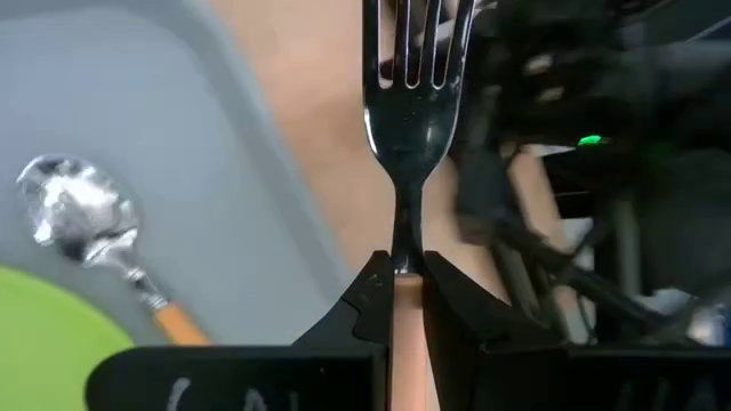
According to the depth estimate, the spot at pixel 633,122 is 17.9 cm from the camera.
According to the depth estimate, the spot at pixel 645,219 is 15.1 cm from the camera.
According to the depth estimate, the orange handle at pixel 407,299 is 9.1 cm from the camera.
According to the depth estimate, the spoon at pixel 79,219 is 20.0 cm from the camera.
